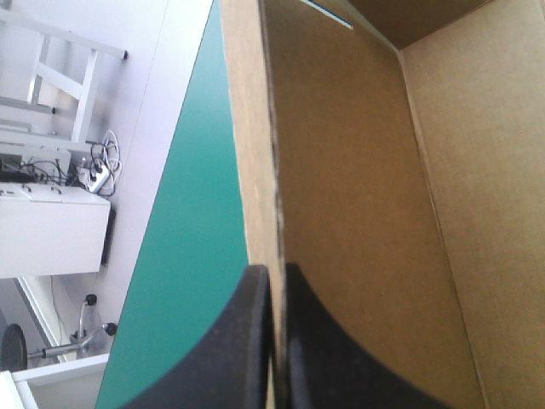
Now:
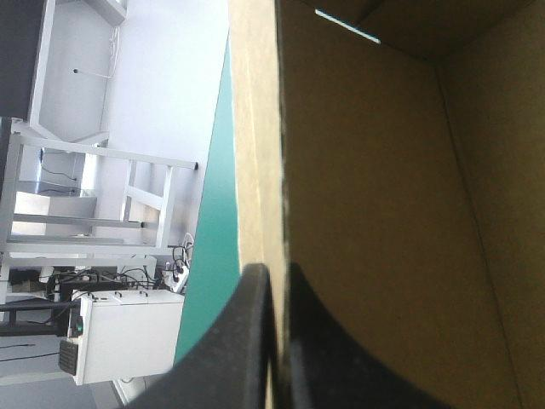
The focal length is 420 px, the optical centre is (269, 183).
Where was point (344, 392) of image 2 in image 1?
on the gripper
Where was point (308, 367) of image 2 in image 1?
on the gripper
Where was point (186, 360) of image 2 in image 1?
on the gripper
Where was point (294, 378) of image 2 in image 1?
on the gripper
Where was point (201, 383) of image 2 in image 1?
on the gripper
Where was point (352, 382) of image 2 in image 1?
on the gripper
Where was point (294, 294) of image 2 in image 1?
on the gripper
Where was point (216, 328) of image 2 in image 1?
on the gripper
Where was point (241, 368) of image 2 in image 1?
on the gripper
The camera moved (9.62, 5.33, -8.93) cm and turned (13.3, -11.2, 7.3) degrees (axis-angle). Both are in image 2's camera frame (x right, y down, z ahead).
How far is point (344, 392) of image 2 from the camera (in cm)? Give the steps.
Same point in image 1: it moves with the camera, so can't triangulate
Depth: about 6.1 cm
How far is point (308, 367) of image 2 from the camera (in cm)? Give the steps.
Same point in image 1: it moves with the camera, so can't triangulate
Depth: about 6.9 cm
